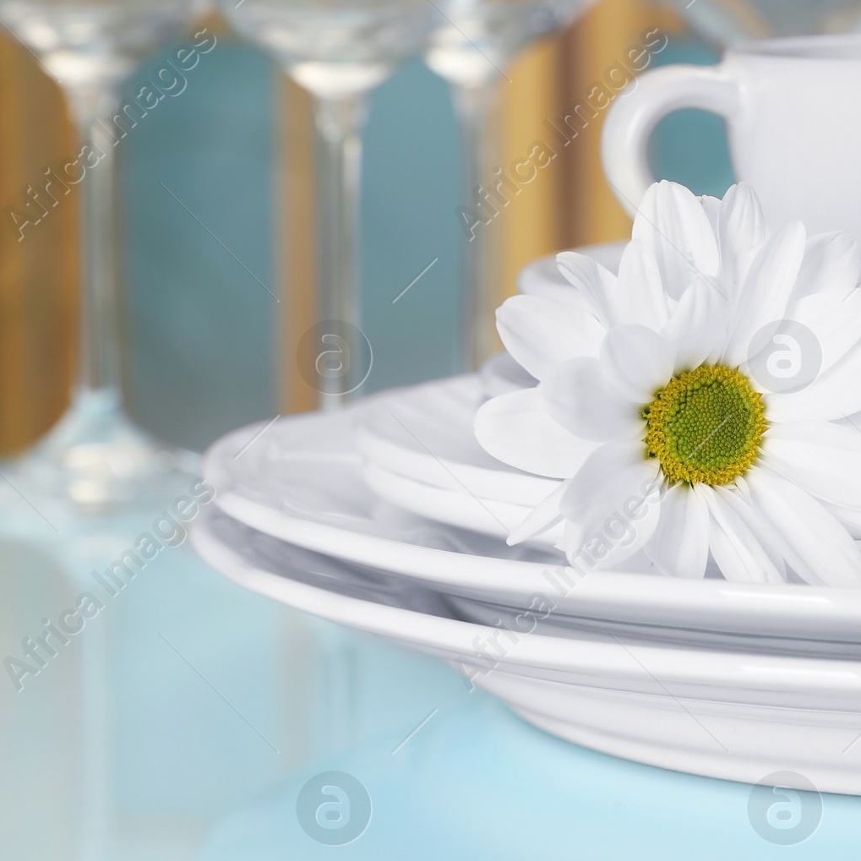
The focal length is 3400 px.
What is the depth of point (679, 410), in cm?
56.3
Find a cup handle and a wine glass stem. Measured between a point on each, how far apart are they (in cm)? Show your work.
Cup handle: at (647, 117), depth: about 64.2 cm
Wine glass stem: at (95, 244), depth: about 86.0 cm
Difference across the image: about 13.8 cm
Depth difference = 86.0 - 64.2 = 21.8 cm
Distance = sqrt(difference across the image^2 + depth difference^2) = sqrt(13.8^2 + 21.8^2) = 25.8 cm
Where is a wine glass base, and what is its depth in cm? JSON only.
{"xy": [73, 477], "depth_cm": 79.1}
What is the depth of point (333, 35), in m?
0.846
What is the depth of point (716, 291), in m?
0.567
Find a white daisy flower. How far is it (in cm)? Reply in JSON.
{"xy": [716, 400], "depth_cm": 56.7}
